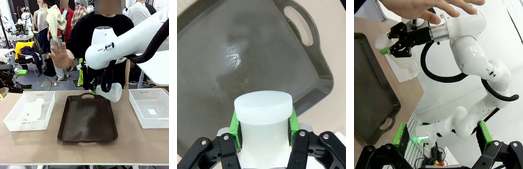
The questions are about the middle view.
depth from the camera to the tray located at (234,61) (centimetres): 25.5
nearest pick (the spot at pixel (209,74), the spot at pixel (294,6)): spot at pixel (294,6)
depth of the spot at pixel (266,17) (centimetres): 23.9
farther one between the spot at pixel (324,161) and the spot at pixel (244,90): spot at pixel (244,90)
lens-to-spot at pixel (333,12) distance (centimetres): 24.8
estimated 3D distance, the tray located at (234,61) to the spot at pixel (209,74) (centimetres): 5.4
